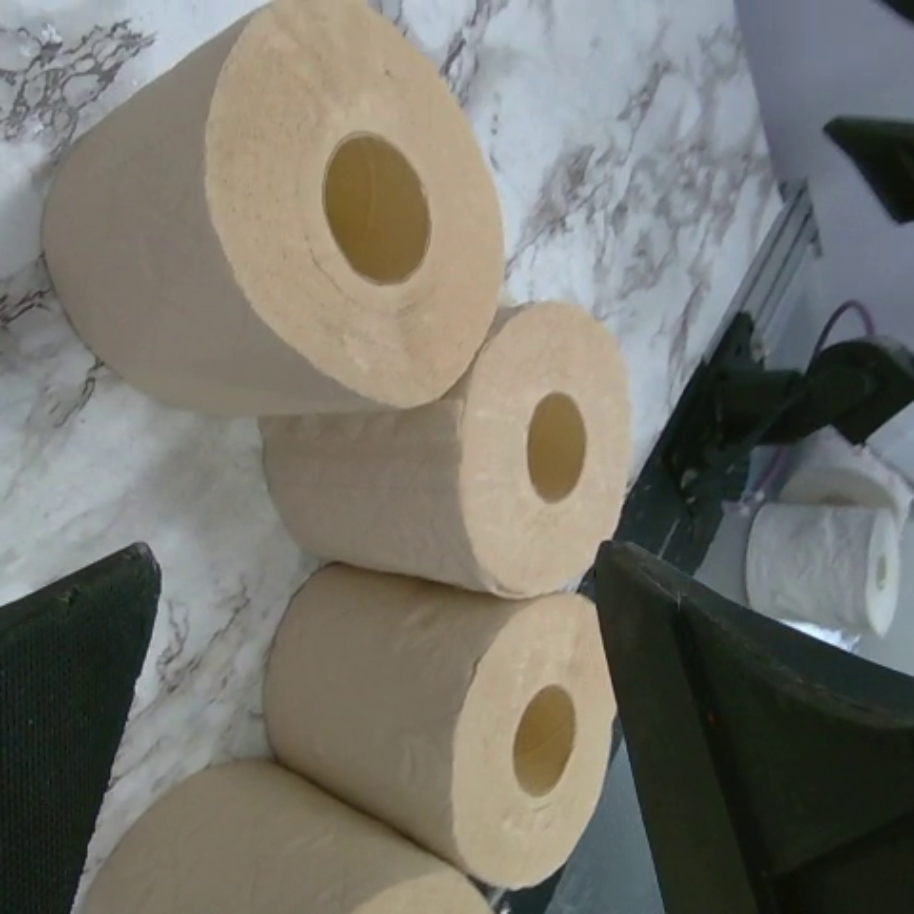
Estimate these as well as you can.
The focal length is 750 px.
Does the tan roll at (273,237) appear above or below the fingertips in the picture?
above
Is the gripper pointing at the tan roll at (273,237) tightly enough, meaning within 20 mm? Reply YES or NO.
NO
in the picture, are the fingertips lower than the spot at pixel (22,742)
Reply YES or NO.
NO
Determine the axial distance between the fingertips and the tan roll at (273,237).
7.8 cm
